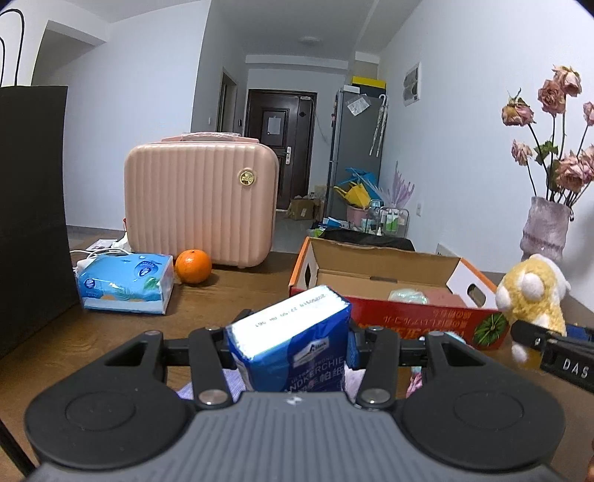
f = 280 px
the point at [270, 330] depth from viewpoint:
4.0in.
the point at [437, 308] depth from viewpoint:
11.9in.
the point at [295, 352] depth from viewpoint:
3.9in.
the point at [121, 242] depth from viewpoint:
20.4in.
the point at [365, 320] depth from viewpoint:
12.6in.
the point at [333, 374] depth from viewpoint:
4.6in.
